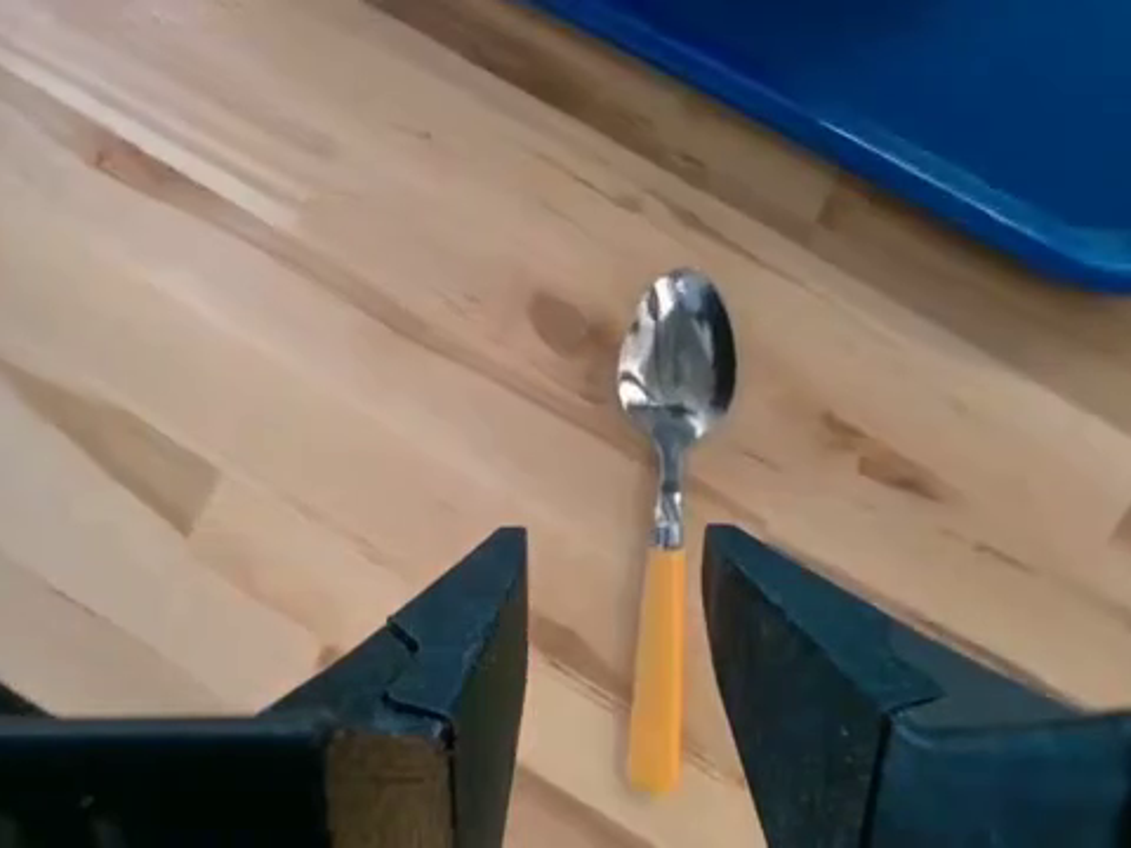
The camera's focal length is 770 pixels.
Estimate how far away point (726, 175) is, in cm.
27.1
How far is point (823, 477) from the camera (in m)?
0.278
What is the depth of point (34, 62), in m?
0.300
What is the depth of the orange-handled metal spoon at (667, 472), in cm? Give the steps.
Real size ≈ 19.7 cm
Edges: (638, 791), (686, 270)
Size in the image = √((686 - 638)² + (791 - 270)²) = 523 px
Depth = focal length × real size / size in the image = 770 × 19.7 / 523 = 29.0 cm
